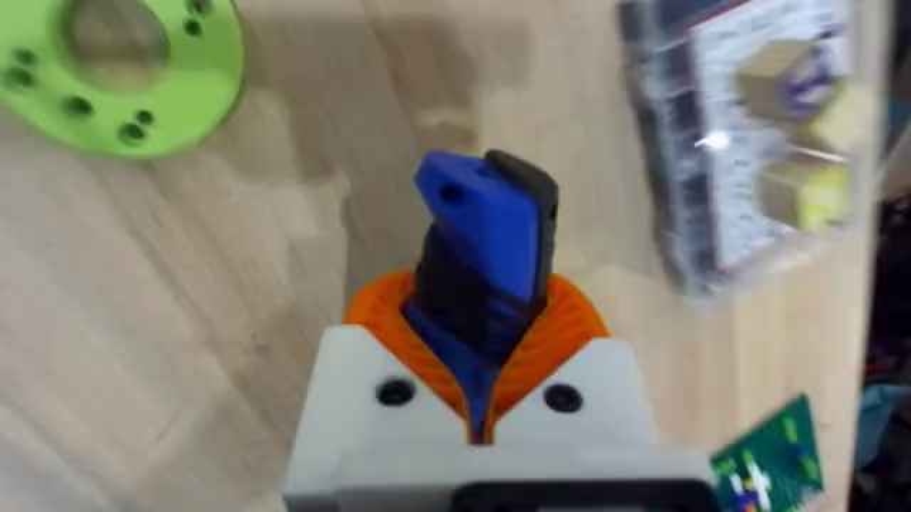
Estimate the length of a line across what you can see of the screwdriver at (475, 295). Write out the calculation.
Real size ≈ 4.1 cm
Edges: (413, 288), (544, 303)
Size in the image = √((544 − 413)² + (303 − 288)²) = 132 px
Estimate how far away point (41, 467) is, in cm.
26.5
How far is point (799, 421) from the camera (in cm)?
49.9
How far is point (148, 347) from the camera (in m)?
0.257
